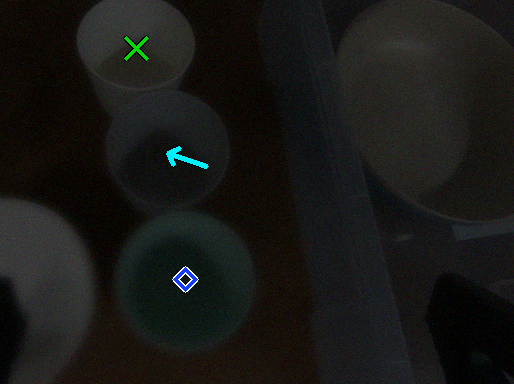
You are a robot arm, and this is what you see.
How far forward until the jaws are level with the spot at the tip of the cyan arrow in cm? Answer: 23.8cm
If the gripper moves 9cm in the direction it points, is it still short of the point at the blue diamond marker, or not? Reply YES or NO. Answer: YES
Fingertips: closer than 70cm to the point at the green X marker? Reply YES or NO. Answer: YES
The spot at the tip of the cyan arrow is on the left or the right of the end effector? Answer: Left
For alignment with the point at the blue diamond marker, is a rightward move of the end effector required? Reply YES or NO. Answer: NO
